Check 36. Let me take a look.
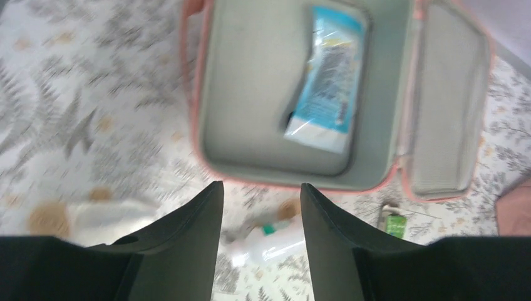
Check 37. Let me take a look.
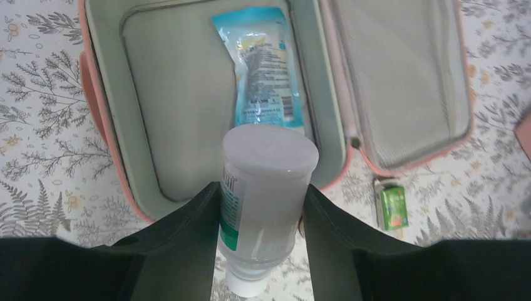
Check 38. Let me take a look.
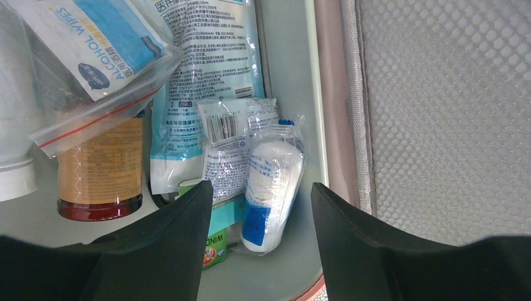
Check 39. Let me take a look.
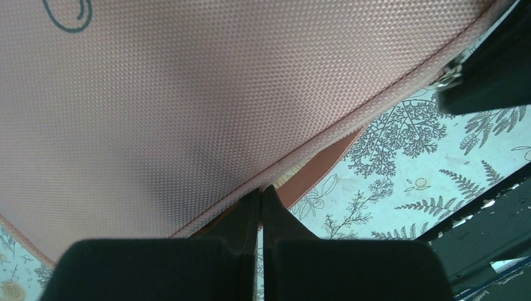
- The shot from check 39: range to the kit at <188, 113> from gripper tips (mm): 64
